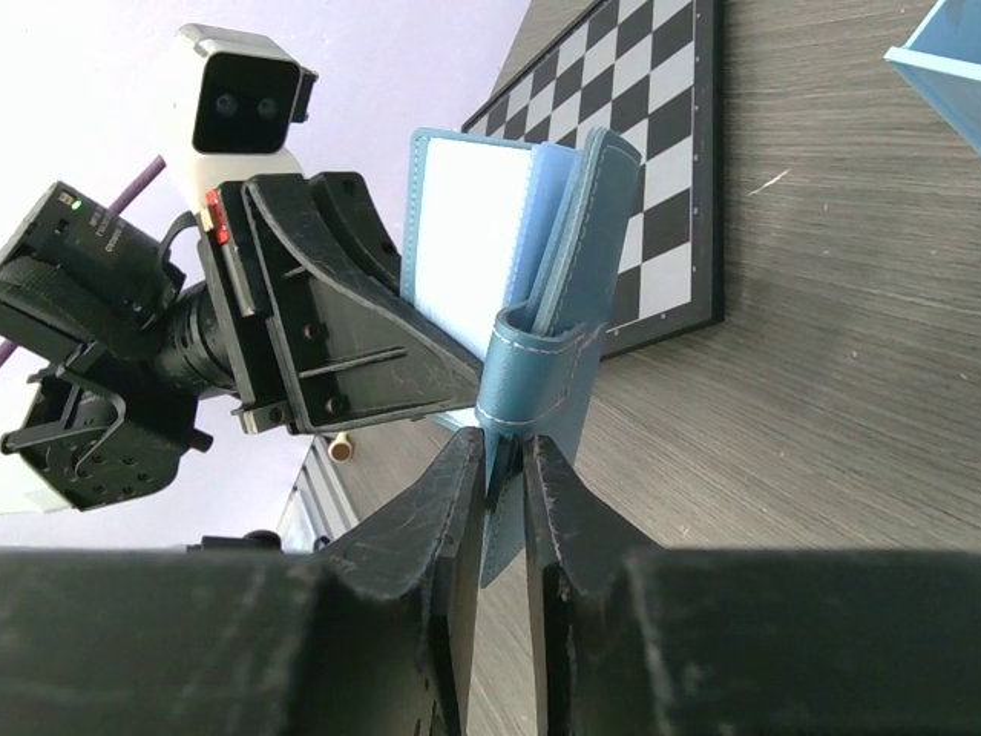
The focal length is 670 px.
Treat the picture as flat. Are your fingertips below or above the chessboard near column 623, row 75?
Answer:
below
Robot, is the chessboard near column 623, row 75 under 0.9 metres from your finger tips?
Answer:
yes
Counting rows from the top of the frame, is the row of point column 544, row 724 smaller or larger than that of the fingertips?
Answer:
larger
